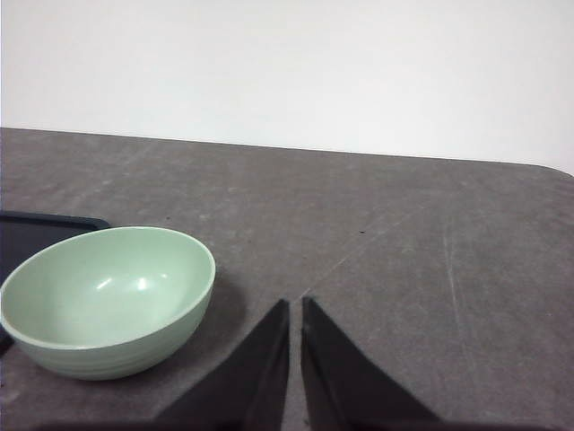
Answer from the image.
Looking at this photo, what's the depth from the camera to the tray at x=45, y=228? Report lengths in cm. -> 42.9 cm
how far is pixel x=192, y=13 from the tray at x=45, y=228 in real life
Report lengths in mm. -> 403 mm
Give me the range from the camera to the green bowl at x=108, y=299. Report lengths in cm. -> 34.2 cm
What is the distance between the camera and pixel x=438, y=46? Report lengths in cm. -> 64.0 cm
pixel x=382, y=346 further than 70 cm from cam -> no
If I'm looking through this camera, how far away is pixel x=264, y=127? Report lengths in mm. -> 713 mm
